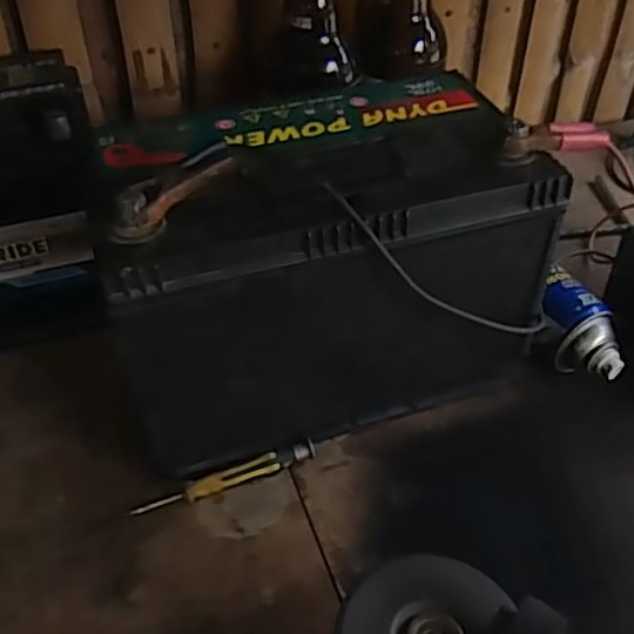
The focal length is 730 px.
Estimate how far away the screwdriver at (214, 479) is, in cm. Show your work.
Edges: (129, 511), (315, 448)
Real span parallel to the image plane ≈ 14.1 cm
Apparent span = √((315 − 129)² + (511 − 448)²) = 196 px
Depth = focal length × real span ÷ apparent span = 730 × 14.1 ÷ 196 = 52.5 cm
